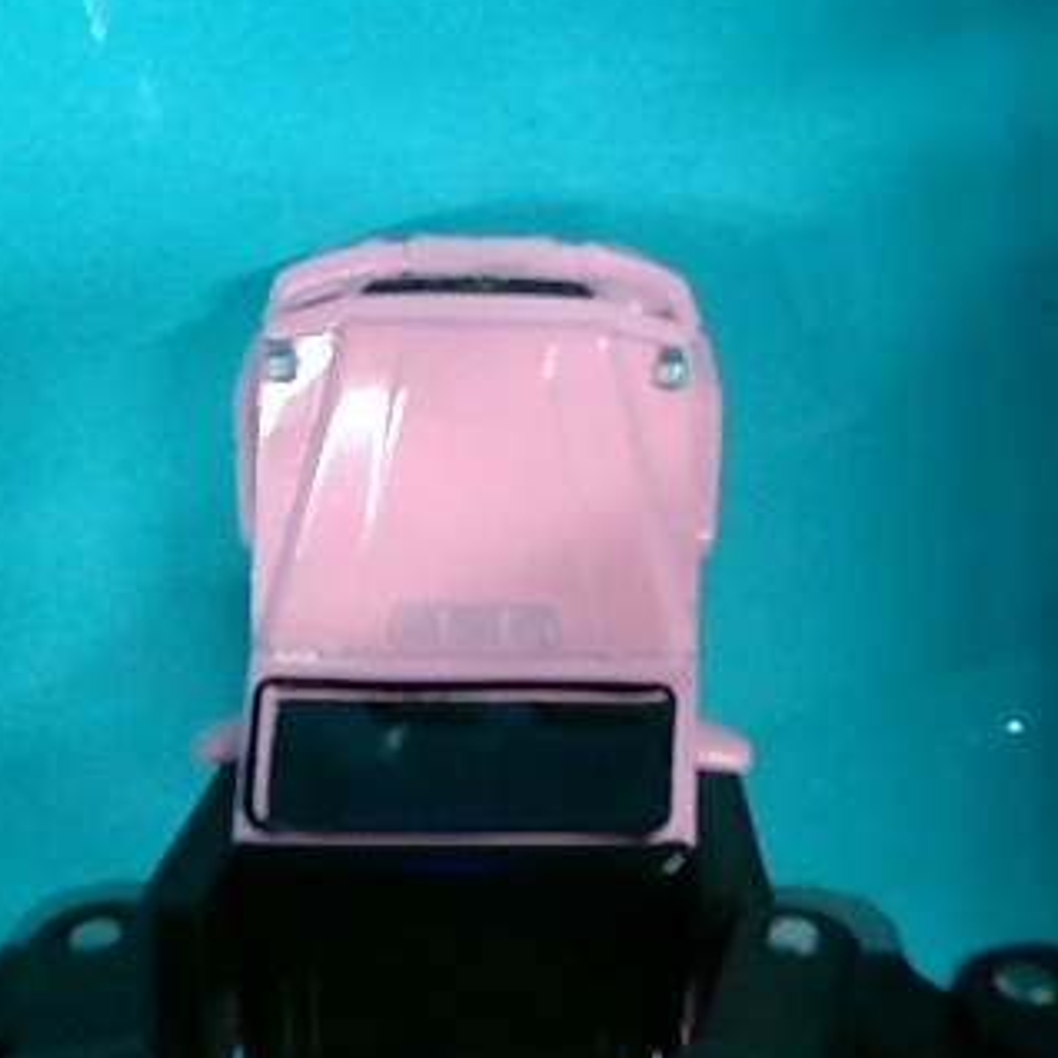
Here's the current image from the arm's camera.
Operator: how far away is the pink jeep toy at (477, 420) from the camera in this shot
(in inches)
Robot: 5.4 inches
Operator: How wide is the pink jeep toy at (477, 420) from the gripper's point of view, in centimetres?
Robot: 5.0 centimetres
